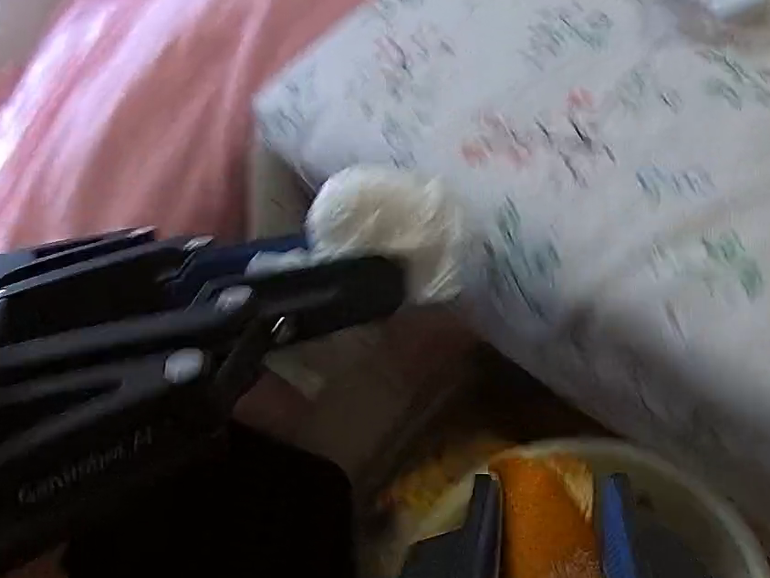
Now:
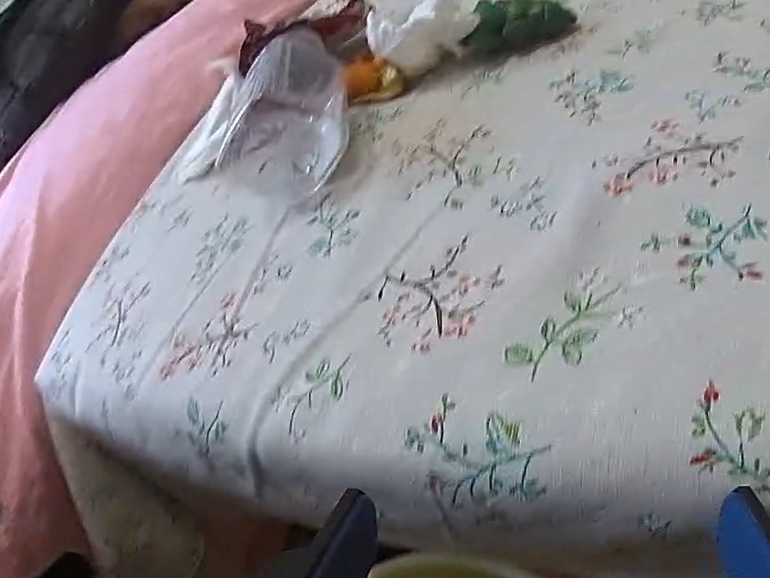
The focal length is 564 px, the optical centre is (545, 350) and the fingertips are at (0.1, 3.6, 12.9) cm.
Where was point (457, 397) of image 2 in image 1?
out of view
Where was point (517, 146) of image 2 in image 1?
out of view
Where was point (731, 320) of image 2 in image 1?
out of view
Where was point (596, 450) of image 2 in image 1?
out of view
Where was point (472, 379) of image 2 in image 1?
out of view
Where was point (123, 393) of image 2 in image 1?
[393, 156]
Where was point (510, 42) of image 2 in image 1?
out of view
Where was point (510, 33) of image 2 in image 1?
out of view
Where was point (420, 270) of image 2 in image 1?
out of view
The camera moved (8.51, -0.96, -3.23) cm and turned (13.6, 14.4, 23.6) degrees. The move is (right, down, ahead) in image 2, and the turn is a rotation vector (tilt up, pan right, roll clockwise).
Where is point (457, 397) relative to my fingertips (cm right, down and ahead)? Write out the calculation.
In image 1: out of view, so can't triangulate
Depth by eye ≈ 17.0 cm
Right of the camera = (x - centre x) × depth / focal length = (457 - 545) × 17.0 / 564 = -2.7 cm
Down from the camera = (y - centre y) × depth / focal length = (397 - 350) × 17.0 / 564 = 1.4 cm
Offset = (right, down, depth) - fingertips = (-2.7, 1.4, 17.0) - (0.1, 3.6, 12.9) = (-2.8, -2.2, 4.1) cm
Is that point where the fingertips would close? no
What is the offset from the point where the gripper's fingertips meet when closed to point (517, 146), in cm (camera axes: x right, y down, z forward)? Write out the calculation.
In image 1: out of view, so can't triangulate
Depth by eye ≈ 24.1 cm
Right of the camera ≈ -1.2 cm
Down from the camera ≈ -9.2 cm
Offset = (right, down, depth) - fingertips = (-1.2, -9.2, 24.1) - (0.1, 3.6, 12.9) = (-1.3, -12.8, 11.2) cm
Is that point where the fingertips would close? no
